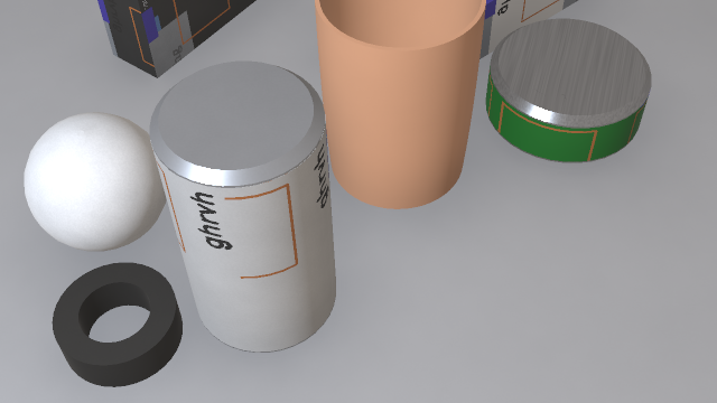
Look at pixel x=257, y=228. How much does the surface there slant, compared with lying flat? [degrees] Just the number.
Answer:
90
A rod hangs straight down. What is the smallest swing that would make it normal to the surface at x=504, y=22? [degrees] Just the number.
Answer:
90
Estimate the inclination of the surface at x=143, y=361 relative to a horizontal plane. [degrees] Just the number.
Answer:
89
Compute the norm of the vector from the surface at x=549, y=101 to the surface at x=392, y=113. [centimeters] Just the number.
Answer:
9.9
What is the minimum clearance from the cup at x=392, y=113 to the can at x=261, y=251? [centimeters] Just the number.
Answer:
3.8
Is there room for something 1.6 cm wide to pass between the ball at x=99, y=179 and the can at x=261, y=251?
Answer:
yes
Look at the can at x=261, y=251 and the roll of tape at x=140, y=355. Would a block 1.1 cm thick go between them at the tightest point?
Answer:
no
